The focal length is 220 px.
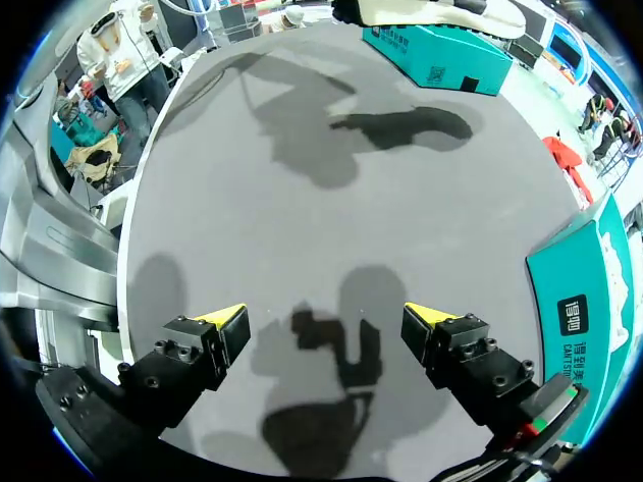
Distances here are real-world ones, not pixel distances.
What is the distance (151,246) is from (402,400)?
39.5cm

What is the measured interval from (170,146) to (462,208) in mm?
532

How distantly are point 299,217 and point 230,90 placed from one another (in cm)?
39.4

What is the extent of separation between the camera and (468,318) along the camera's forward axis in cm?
7.0

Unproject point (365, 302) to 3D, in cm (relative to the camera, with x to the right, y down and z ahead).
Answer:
(4.6, 6.5, 21.8)

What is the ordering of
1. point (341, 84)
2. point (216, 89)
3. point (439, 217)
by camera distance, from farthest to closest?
point (216, 89) → point (341, 84) → point (439, 217)

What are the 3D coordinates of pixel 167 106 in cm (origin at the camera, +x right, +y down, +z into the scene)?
(-45.0, -38.0, 41.3)

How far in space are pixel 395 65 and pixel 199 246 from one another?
58.1cm

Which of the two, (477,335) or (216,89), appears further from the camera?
(216,89)

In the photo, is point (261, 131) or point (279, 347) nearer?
point (279, 347)

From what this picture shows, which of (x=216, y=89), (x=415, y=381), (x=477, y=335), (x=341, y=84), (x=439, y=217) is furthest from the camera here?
(x=216, y=89)

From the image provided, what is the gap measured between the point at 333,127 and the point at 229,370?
36.5 cm

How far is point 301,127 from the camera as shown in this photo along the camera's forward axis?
1.019 feet

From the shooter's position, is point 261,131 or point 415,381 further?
point 261,131

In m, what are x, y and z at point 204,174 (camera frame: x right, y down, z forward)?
(-0.186, -0.102, 0.294)

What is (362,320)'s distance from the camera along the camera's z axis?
8.33 inches

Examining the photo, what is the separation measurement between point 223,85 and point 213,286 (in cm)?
49.1

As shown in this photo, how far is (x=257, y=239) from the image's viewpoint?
0.250 meters

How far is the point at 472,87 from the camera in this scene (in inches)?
12.98

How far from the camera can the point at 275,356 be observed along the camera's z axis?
20.4 centimetres

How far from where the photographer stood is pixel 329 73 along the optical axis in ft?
1.228

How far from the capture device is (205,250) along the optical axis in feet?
0.822

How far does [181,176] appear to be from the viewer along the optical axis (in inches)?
11.75
